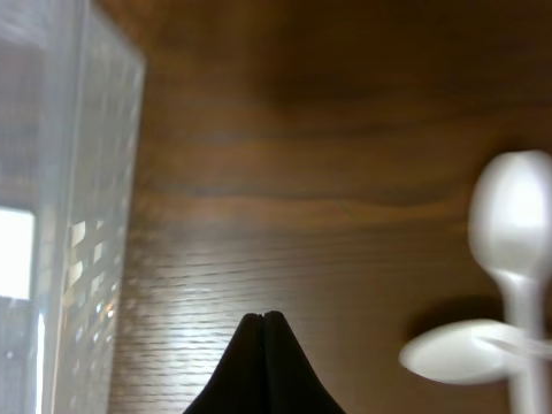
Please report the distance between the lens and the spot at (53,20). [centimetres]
15.9 centimetres.
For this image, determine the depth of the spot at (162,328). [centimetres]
19.2 centimetres.
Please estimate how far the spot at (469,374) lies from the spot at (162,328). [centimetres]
16.6 centimetres.
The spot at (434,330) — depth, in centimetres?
19.8 centimetres.
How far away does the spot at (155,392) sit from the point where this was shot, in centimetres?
19.9 centimetres.
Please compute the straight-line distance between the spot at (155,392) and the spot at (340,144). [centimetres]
16.4 centimetres.
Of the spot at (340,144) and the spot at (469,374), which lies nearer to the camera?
The spot at (340,144).
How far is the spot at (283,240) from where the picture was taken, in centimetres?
18.5 centimetres.
